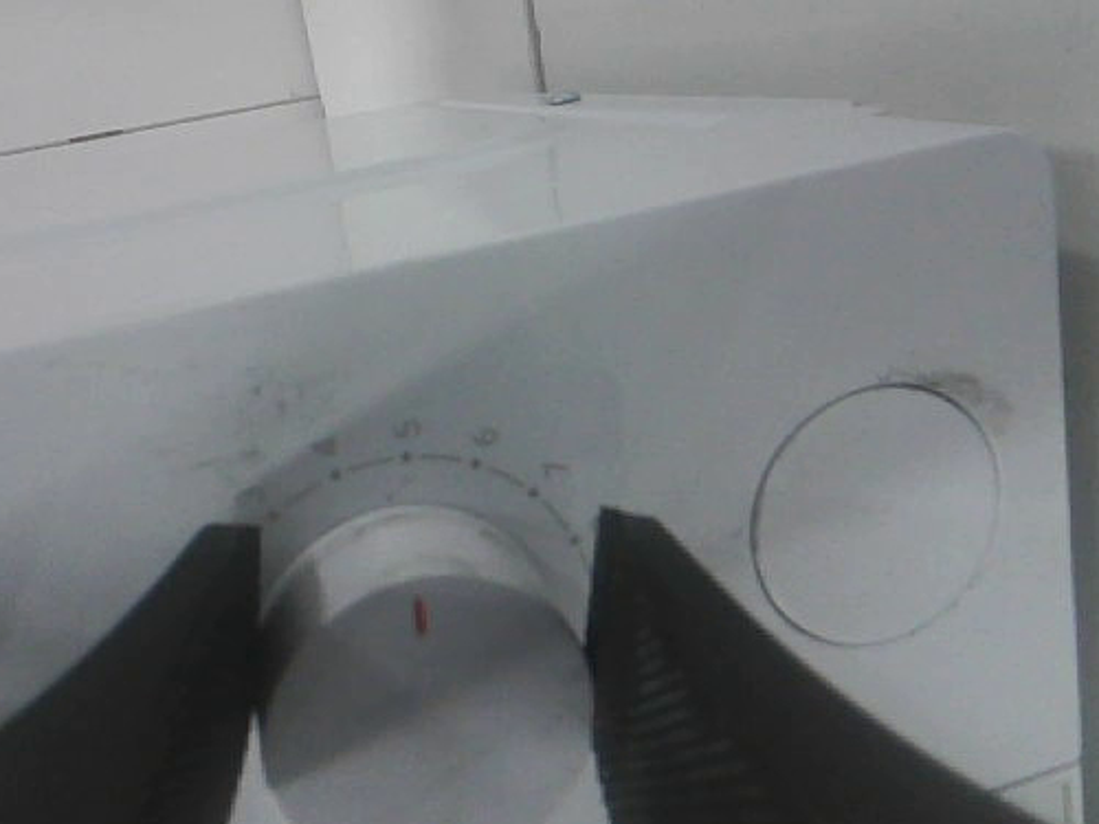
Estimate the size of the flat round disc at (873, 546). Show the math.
Real size ≈ 3.5 cm
Endpoints: (873, 387), (873, 644)
Size in pixels = 644 − 387 = 257 px
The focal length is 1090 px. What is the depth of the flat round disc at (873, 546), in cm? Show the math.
Distance from the camera = focal length × real size / size in pixels = 1090 × 3.5 / 257 = 14.8 cm
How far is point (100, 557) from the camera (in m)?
0.121
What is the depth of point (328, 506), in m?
0.125
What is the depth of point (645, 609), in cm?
9.8
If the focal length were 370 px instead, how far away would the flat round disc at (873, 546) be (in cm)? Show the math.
Distance from the camera = focal length × real size / size in pixels = 370 × 3.5 / 257 = 5.0 cm
